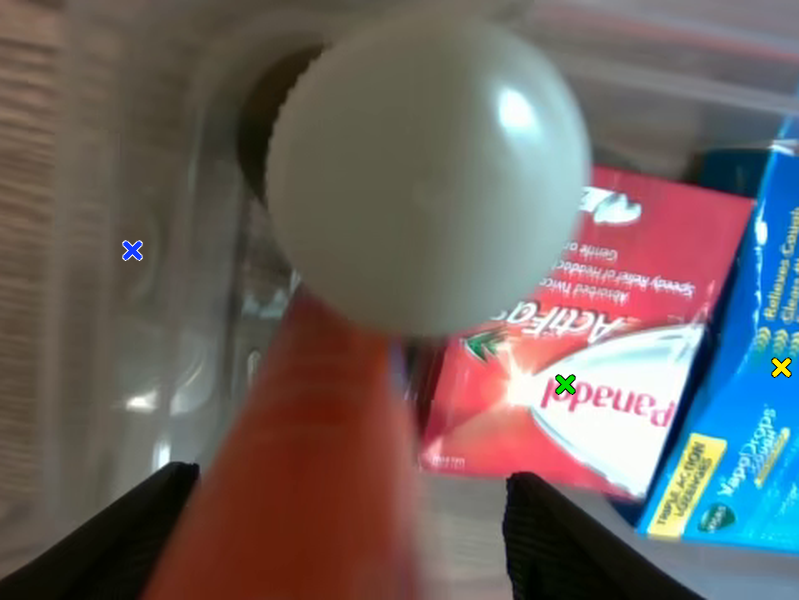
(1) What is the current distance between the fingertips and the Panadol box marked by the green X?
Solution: 76 mm
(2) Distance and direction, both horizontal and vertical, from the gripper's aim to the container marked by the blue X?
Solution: Left: 65 mm / up: 14 mm
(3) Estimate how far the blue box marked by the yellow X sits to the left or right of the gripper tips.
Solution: Right: 116 mm
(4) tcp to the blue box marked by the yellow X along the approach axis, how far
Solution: 50 mm
